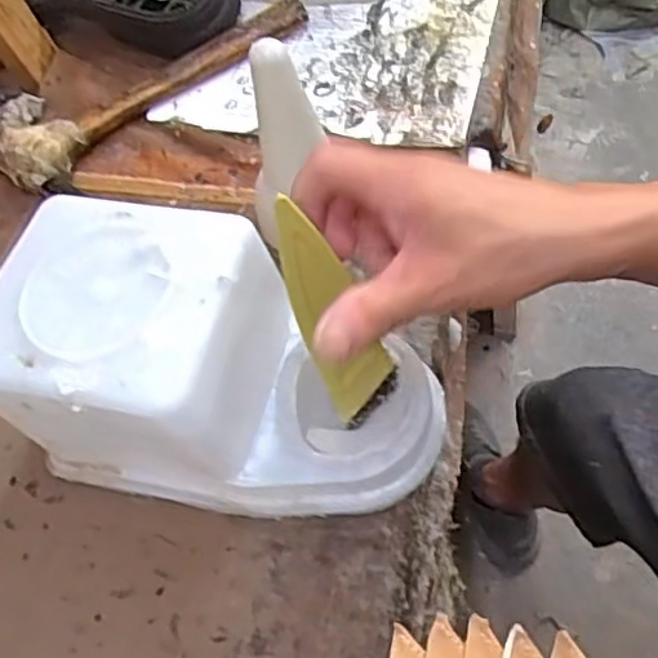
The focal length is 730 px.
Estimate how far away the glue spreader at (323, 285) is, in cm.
33.1
